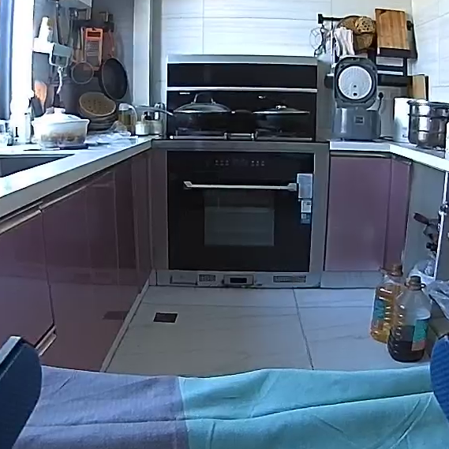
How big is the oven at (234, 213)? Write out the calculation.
Real span: about 82.4 cm
Endpoints: (161, 213), (325, 213)
Span in pixels = 325 - 161 = 164 px
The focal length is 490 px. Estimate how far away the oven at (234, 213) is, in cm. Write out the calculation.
Distance from the camera = focal length * real span / span in pixels = 490 * 82.4 / 164 = 246.2 cm
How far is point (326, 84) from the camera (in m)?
2.696
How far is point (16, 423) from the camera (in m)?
0.093
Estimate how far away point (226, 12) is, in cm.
272.5
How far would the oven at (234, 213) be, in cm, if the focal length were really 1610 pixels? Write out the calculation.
Distance from the camera = focal length * real span / span in pixels = 1610 * 82.4 / 164 = 808.9 cm
